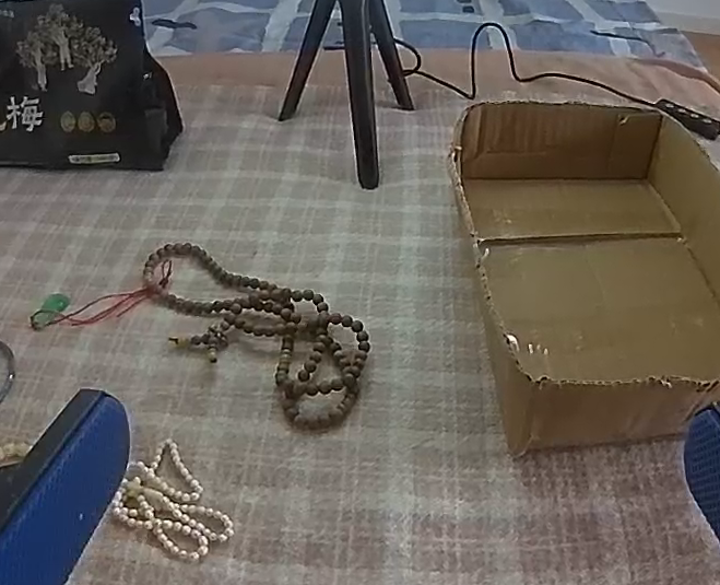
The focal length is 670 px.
true distance the point at (503, 13) to the point at (412, 197):
48.9 cm.
closest between the point at (8, 124) and the point at (72, 361):
The point at (72, 361).
est. distance the point at (107, 91) to the point at (254, 352):
25.7 cm.
the point at (503, 13)/the point at (412, 197) closer to camera:
The point at (412, 197).
range to the point at (107, 91):
48.6 cm.
the point at (254, 352) observed depth:
38.0 cm.
